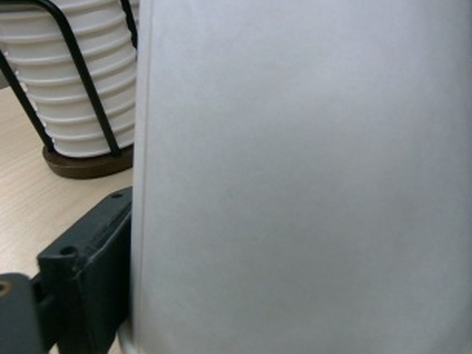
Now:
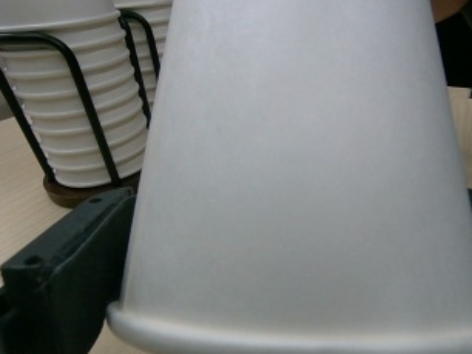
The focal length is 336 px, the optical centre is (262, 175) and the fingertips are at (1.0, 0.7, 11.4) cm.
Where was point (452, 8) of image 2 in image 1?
out of view
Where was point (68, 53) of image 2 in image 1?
[59, 14]
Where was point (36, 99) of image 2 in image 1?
[29, 65]
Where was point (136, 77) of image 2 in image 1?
[133, 42]
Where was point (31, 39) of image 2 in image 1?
out of view
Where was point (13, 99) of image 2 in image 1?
[5, 64]
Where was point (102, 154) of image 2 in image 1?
[100, 124]
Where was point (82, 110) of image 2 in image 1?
[77, 76]
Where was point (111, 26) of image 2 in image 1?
out of view
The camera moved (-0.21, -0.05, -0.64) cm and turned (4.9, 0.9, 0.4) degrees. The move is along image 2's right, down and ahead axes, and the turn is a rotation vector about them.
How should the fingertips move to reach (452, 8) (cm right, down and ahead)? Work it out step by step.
Same point in image 1: out of view, so can't triangulate
Estimated depth ~ 14.5 cm
Right of the camera = (x - centre x) * depth / focal length = (452 - 262) * 14.5 / 336 = 8.2 cm
Down from the camera = (y - centre y) * depth / focal length = (8 - 175) * 14.5 / 336 = -7.2 cm
From the fingertips = (right, down, depth) - fingertips = (8.2, -7.2, 14.5) - (1.0, 0.7, 11.4) = (7.2, -7.9, 3.1) cm
If I closed now, would that point be between the fingertips? no
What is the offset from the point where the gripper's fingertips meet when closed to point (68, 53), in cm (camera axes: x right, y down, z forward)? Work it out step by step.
Same point in image 1: (59, 14)
Lens distortion: small
With the camera's turn undone = (59, 14) rotated by (-4.9, -0.9, -0.4) degrees = (58, 48)
Disparity in x = 58 - 68 = -10 px
Pixels from centre = 58 - 262 = -204 px
Depth = (focal length * move right - pixels from centre * move ahead) / disparity = (336 * (-0.21) - (-204) * (-0.64)) / (-10) = (-70.56 - 130.56) / (-10) = -201.12 / (-10) = 20.1 cm
Right of the camera ~ -11.7 cm
Down from the camera ~ -7.5 cm
From the fingertips = (right, down, depth) - fingertips = (-11.7, -7.5, 20.1) - (1.0, 0.7, 11.4) = (-12.7, -8.2, 8.7) cm
If I closed now, would that point be between the fingertips? no
